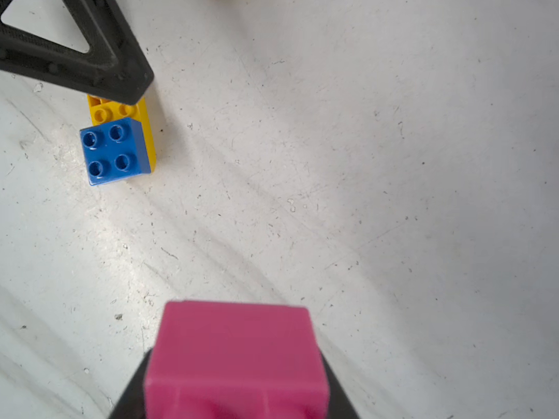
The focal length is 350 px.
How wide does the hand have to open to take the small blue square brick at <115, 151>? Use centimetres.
3.6 cm
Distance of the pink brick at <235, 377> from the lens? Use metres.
0.063 m
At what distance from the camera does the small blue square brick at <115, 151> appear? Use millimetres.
202 mm
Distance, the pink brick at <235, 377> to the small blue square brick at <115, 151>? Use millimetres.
161 mm
